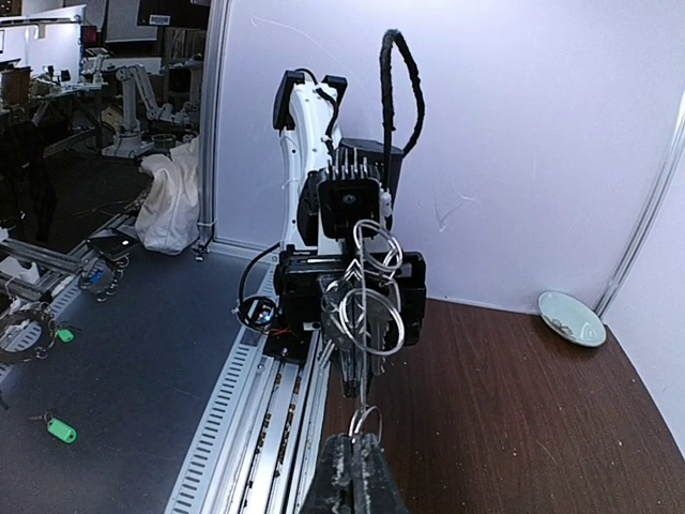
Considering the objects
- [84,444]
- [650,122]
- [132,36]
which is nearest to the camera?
[84,444]

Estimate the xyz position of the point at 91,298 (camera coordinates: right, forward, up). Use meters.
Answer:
(-0.473, 0.555, -0.082)

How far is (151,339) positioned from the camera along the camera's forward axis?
0.513 meters

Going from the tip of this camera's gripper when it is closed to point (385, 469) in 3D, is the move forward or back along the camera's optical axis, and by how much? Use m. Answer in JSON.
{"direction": "back", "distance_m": 0.020}

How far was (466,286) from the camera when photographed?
2.704 ft

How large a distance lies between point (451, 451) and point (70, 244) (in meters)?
2.254

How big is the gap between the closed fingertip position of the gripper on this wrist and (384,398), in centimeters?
45.1

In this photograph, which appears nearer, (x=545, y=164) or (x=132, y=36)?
(x=545, y=164)

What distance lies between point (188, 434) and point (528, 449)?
48.4 cm

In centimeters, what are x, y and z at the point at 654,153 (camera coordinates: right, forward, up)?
(71.3, 61.0, 23.2)

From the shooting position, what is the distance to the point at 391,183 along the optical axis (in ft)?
0.977

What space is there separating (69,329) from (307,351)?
41.5 cm

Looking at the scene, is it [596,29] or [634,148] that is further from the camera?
[634,148]

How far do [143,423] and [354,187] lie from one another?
1.380 ft

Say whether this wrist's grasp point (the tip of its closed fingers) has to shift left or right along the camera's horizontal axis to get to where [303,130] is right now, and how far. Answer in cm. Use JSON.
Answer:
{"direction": "left", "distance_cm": 5.7}

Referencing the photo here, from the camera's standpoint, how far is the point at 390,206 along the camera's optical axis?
233 mm

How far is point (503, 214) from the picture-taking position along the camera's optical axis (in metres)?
0.730

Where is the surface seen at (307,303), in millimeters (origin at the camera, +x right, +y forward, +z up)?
(-28, 253, -35)

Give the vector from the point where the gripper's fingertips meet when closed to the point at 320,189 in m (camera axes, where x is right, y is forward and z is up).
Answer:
(-0.016, 0.102, 0.090)

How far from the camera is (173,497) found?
318 mm

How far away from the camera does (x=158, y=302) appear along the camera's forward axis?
1.940ft

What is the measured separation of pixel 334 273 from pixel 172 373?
1.241 feet

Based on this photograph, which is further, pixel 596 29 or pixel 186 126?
pixel 186 126

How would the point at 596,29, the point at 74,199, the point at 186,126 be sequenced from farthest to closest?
the point at 74,199 > the point at 186,126 > the point at 596,29

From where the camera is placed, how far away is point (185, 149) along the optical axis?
2.588 ft

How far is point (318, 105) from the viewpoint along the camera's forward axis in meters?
0.443

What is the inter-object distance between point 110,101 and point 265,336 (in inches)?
159.75
